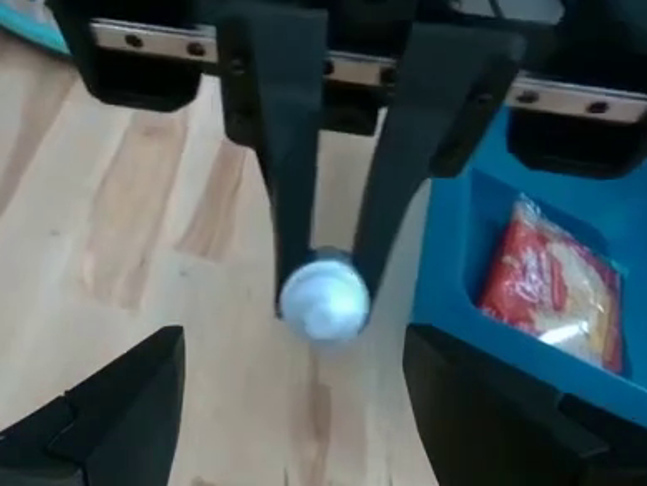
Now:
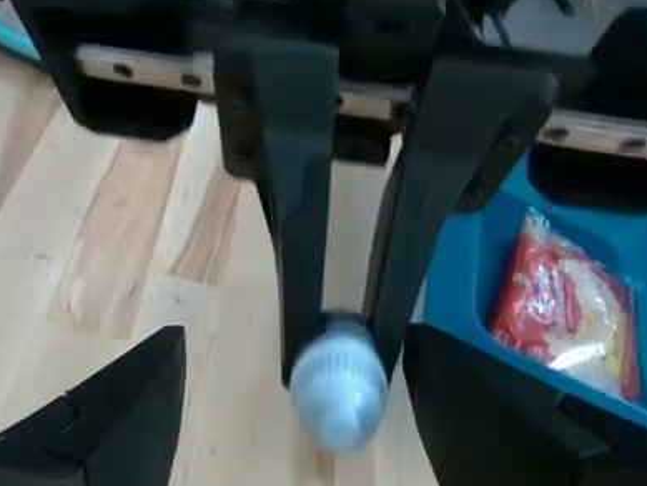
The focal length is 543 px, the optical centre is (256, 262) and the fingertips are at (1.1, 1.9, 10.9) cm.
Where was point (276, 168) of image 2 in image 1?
[271, 122]
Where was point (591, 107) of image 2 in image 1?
[564, 77]
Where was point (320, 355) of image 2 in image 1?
[309, 270]
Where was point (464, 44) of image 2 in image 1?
[443, 13]
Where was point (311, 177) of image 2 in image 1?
[302, 128]
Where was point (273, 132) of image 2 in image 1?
[268, 89]
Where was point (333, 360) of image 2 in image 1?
[320, 273]
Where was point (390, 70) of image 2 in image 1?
[375, 41]
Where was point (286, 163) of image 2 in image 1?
[280, 118]
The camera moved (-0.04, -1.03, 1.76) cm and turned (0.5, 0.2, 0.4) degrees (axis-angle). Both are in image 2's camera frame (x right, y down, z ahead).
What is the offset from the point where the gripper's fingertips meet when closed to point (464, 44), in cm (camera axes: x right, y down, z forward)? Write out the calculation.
Same point in image 1: (443, 13)
Lens distortion: small
Corrected for the turn = (443, 13) rotated by (-0.5, -0.2, -0.4) degrees = (438, 18)
Parallax in x = 438 − 464 = -26 px
Pixels from centre = 438 − 256 = 182 px
Depth = (focal length × move right − pixels from centre × move ahead) / parallax = (543 × (-0.04) − 182 × 1.76) / (-26) = (-21.72 − 320.32) / (-26) = -342.04 / (-26) = 13.2 cm
Right of the camera = (x − centre x) × depth / focal length = (464 − 256) × 13.2 / 543 = 5.1 cm
Down from the camera = (y − centre y) × depth / focal length = (44 − 262) × 13.2 / 543 = -5.3 cm
Offset = (right, down, depth) − fingertips = (5.1, -5.3, 13.2) − (1.1, 1.9, 10.9) = (4.0, -7.2, 2.3) cm
Would closing now pinch that exact spot? no
